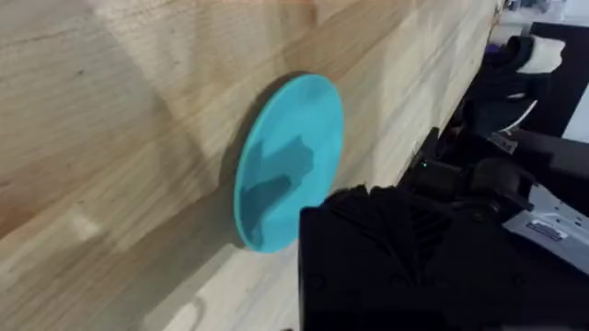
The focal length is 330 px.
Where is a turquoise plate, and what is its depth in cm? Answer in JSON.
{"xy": [289, 160], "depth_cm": 20.6}
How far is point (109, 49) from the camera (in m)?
0.106
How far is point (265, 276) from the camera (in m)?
0.239
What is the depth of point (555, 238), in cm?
44.1
